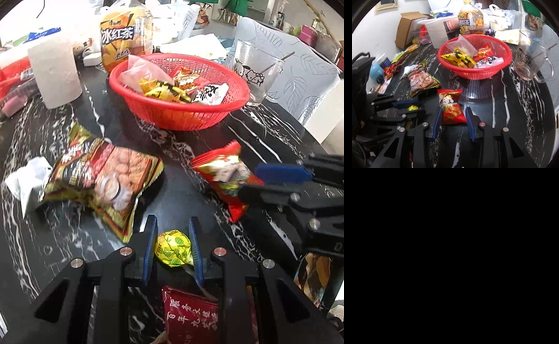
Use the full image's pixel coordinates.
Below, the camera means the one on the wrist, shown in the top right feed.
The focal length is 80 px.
**Compare the spot at pixel (473,139) with the red packet located at (451,108): which one is closer to the camera?**
spot at pixel (473,139)

**Depth estimate for the red basket located at (475,72), please. Use centimeters.**
11.9

**What's the camera depth reading for the spot at pixel (446,29), in centimeters?**
42.6

**Has the spot at pixel (485,87) got more than 38 centimetres of space between it and the camera? (Y/N)**
N

**Can you tell how far the spot at pixel (413,117) is from the camera, in centimeters?**
11.9

**Estimate the distance that separates the red basket located at (475,72) and the red packet located at (451,108). Use centimeters.**
6.6

**Give the depth of the spot at pixel (508,37) relative to the camera. Use centimeters.**
22.7

